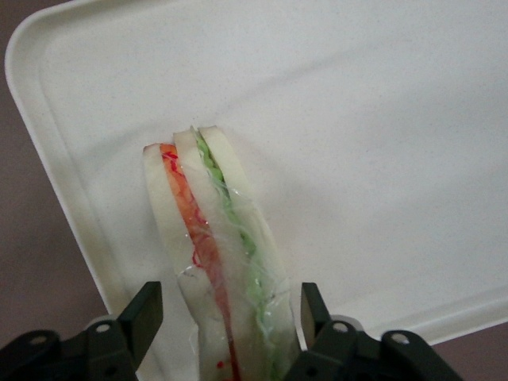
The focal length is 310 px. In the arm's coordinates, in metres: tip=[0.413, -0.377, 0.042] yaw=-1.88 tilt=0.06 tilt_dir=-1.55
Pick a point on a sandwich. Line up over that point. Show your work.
Sandwich: at (215, 254)
Where the gripper would land: (233, 293)
Gap right in the picture ≈ -0.007 m
Gap up in the picture ≈ 0.030 m
Picture right, in the arm's axes = (cos(yaw), sin(yaw)) = (cos(-1.88), sin(-1.88)) = (-0.304, -0.953)
Picture up, in the arm's axes = (-sin(yaw), cos(yaw)) = (0.953, -0.304)
Move = gap right · picture right + gap up · picture up = -0.007 · (-0.304, -0.953) + 0.030 · (0.953, -0.304) = (0.031, -0.002) m
New position = tip + move = (0.413, -0.377) + (0.031, -0.002) = (0.444, -0.379) m
Distance to move = √(0.031² + (-0.002)²) = 0.031 m
Lined up to begin with (within 0.02 m)? 0.031 ≥ 0.02, so no
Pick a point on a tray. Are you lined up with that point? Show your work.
Tray: at (381, 119)
Where the gripper would land: (233, 293)
Gap right in the picture ≈ 0.095 m
Gap up in the picture ≈ 0.093 m
Picture right, in the arm's axes = (cos(yaw), sin(yaw)) = (cos(-1.88), sin(-1.88)) = (-0.304, -0.953)
Picture up, in the arm's axes = (-sin(yaw), cos(yaw)) = (0.953, -0.304)
Move = gap right · picture right + gap up · picture up = 0.095 · (-0.304, -0.953) + 0.093 · (0.953, -0.304) = (0.060, -0.119) m
New position = tip + move = (0.413, -0.377) + (0.060, -0.119) = (0.473, -0.496) m
Distance to move = √(0.060² + (-0.119)²) = 0.133 m
Lined up (within 0.02 m)? 0.133 ≥ 0.02, so no
